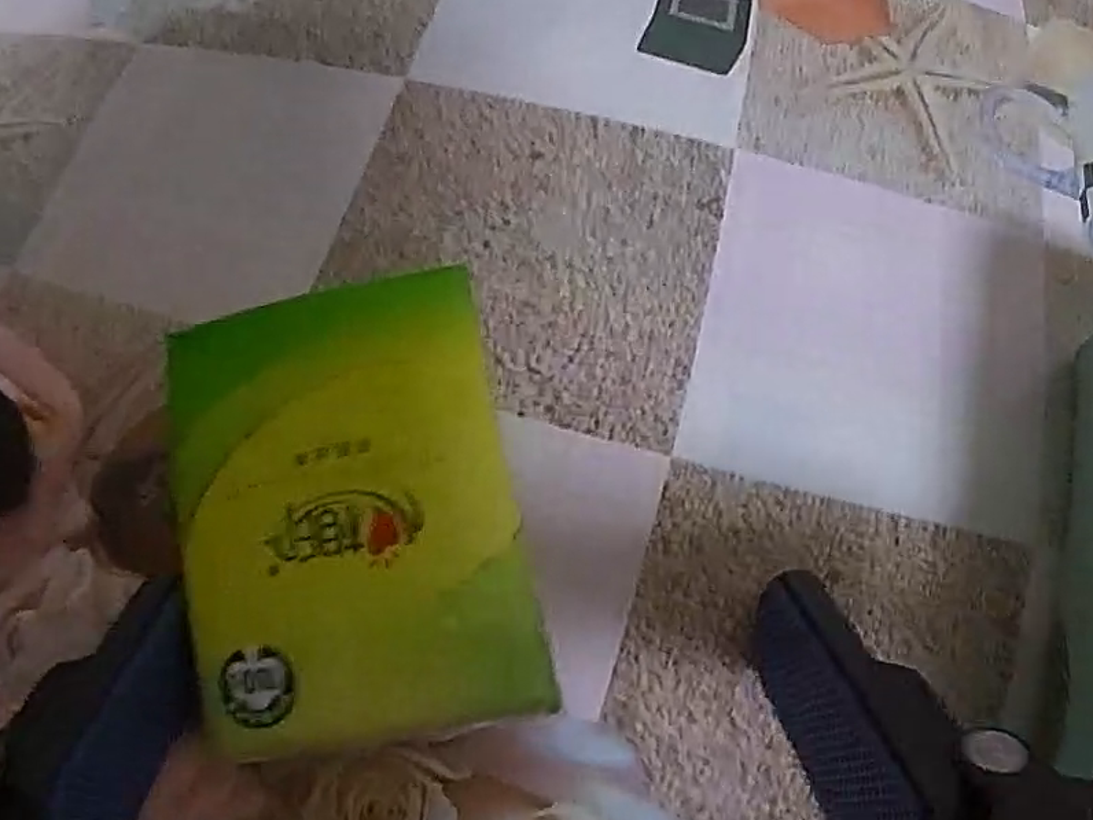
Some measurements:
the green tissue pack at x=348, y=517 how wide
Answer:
45 mm
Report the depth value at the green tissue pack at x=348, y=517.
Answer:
106 mm
